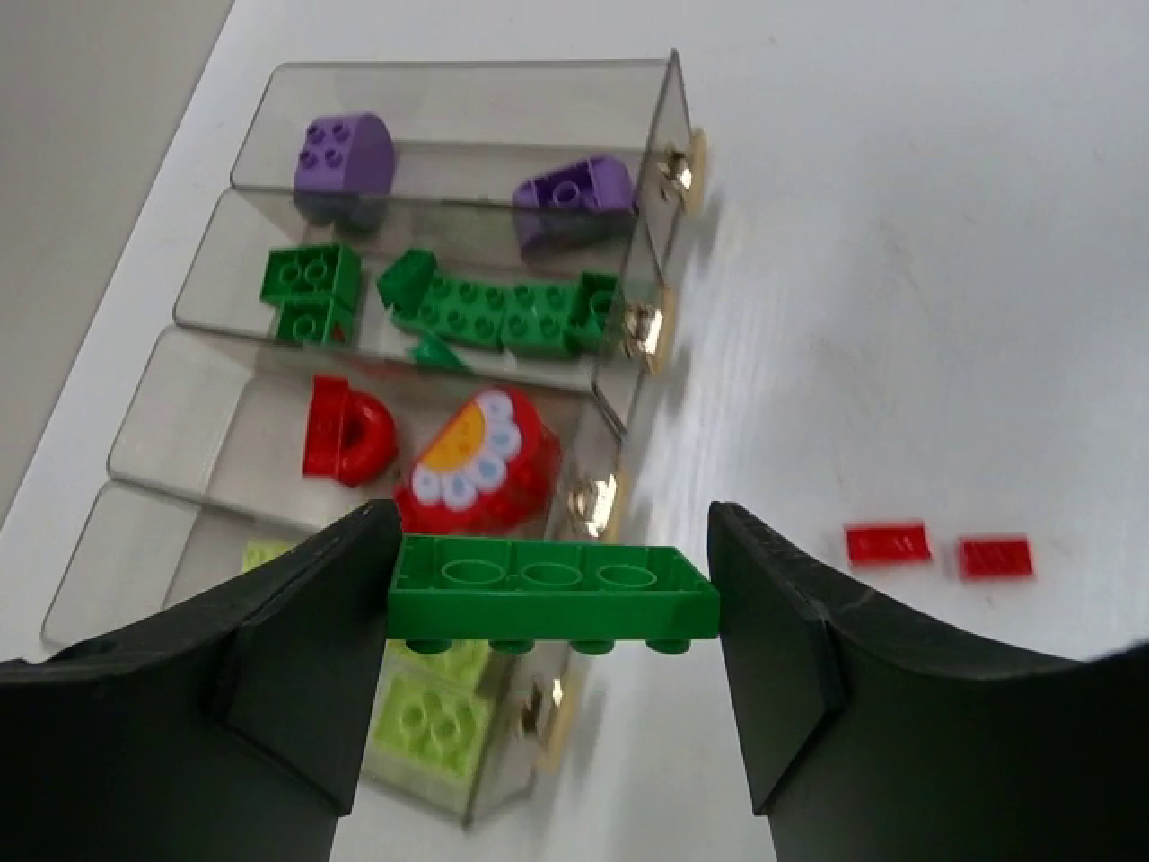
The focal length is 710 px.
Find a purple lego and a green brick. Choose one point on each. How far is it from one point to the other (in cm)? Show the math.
Purple lego: pixel (345, 160), depth ≈ 37.1 cm
Green brick: pixel (309, 270), depth ≈ 37.6 cm
Offset in the image plane ≈ 6.1 cm
Depth offset = 37.6 − 37.1 = 0.5 cm
Distance = √(offset in the image plane² + depth offset²) = √(6.1² + 0.5²) = 6.1 cm
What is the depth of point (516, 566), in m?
0.147
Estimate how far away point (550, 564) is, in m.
0.144
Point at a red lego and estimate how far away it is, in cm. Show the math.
Location: (485, 476)
Edges: (439, 436), (523, 520)
Size in pixels = √((523 − 439)² + (520 − 436)²) = 119 px
Actual size ≈ 4.9 cm
Depth = focal length × actual size / size in pixels = 710 × 4.9 / 119 = 29.2 cm
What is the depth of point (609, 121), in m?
0.366
